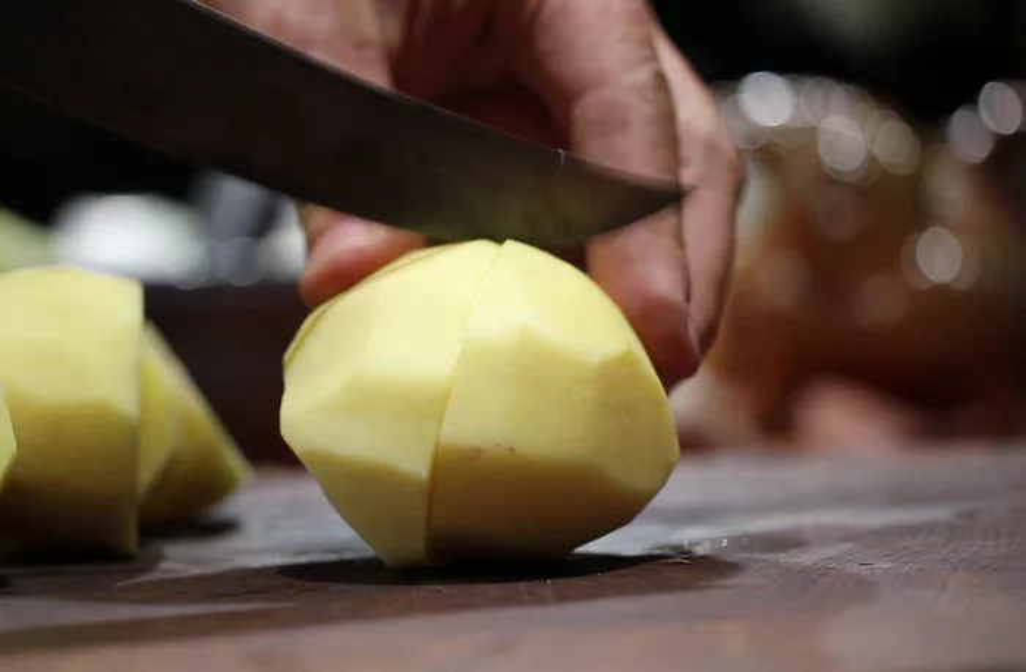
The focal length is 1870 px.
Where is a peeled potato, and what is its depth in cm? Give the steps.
Location: (478, 408)
Edge pixels: (285, 379), (674, 432)
Size in pixels = √((674 - 285)² + (432 - 379)²) = 393 px
Physical size ≈ 7.0 cm
Distance from the camera = focal length × physical size / size in pixels = 1870 × 7.0 / 393 = 33.3 cm
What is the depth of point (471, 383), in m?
0.323
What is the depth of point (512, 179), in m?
0.360
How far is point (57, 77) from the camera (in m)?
0.344
